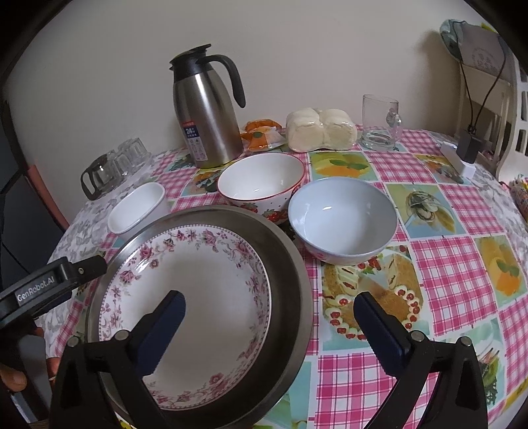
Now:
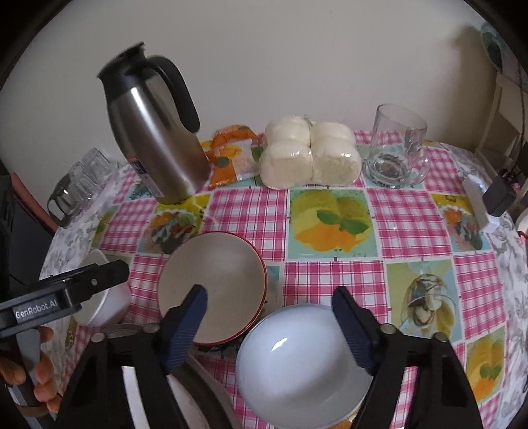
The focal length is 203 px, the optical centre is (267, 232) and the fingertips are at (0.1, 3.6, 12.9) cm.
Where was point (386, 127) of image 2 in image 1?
[370, 106]
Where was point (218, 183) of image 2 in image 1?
[254, 150]
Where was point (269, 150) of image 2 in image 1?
[293, 121]
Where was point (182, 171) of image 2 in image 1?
[224, 143]
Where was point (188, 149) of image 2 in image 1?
[230, 128]
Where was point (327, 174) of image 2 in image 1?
[333, 138]
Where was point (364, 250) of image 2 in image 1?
[368, 177]
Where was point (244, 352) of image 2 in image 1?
[293, 205]
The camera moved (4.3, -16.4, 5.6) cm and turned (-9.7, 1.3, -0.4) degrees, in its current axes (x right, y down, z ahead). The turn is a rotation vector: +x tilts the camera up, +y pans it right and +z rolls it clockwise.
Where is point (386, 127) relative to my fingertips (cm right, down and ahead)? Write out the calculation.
In image 1: (370, 106)
Lens distortion: too large to triangulate
Depth ≈ 21.6 cm
Right of the camera ≈ 16.2 cm
Down from the camera ≈ -14.4 cm
Offset = (right, down, depth) − fingertips = (16.2, -14.4, 21.6) − (0.1, 3.6, 12.9) = (16.1, -18.0, 8.7) cm
Between the fingers? no
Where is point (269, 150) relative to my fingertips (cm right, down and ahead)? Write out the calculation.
In image 1: (293, 121)
Lens distortion: too large to triangulate
Depth ≈ 25.7 cm
Right of the camera ≈ 0.2 cm
Down from the camera ≈ -11.0 cm
Offset = (right, down, depth) − fingertips = (0.2, -11.0, 25.7) − (0.1, 3.6, 12.9) = (0.1, -14.6, 12.8) cm
Between the fingers? no
